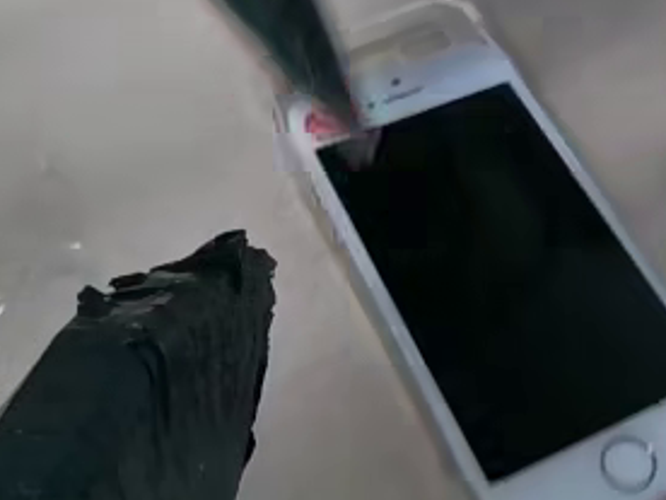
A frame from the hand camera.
Give an estimate of the distance between the surface at column 491, row 97 and the surface at column 343, row 254.
5 cm
Give an estimate of the distance between the surface at column 623, row 257 and the surface at column 515, row 153.
4 cm
Give an estimate of the distance between the surface at column 148, row 356 and the surface at column 561, row 271.
14 cm
